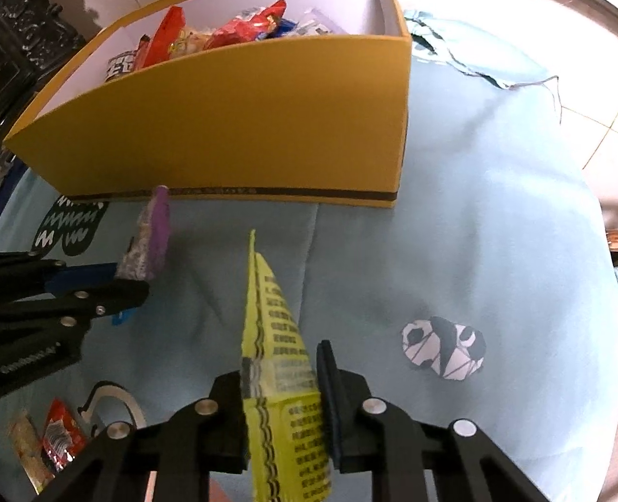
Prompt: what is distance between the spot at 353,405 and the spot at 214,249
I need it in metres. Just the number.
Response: 0.15

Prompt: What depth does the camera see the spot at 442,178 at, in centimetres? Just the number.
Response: 19

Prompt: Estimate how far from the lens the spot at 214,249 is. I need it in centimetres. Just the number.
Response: 20

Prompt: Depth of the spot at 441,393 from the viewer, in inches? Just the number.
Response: 5

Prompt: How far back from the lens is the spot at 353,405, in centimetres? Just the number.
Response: 8

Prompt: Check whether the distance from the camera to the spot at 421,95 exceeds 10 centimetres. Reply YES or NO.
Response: YES

